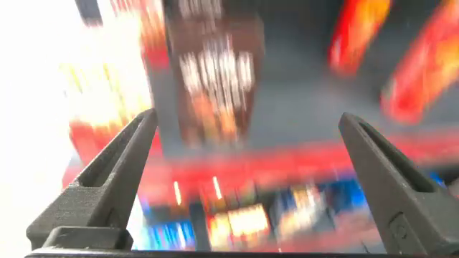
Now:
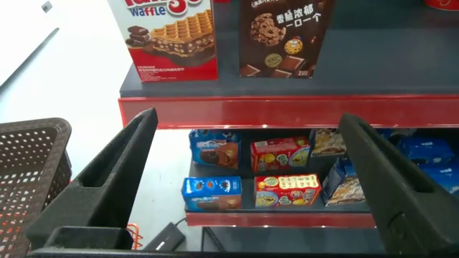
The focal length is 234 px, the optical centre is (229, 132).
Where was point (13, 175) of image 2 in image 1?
out of view
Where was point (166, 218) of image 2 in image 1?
out of view
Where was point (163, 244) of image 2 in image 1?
out of view
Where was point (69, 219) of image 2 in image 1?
on the gripper
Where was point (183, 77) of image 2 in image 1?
hidden
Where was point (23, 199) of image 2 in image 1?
out of view
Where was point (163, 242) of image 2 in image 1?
out of view
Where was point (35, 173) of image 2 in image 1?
out of view
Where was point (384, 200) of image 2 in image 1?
on the gripper
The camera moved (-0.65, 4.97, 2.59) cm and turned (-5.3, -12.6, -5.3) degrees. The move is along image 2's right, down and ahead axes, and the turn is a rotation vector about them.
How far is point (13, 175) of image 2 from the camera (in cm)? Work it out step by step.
In image 1: out of view, so can't triangulate
Depth ≈ 43.3 cm
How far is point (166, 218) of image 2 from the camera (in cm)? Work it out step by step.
In image 1: out of view, so can't triangulate
Depth ≈ 118.3 cm
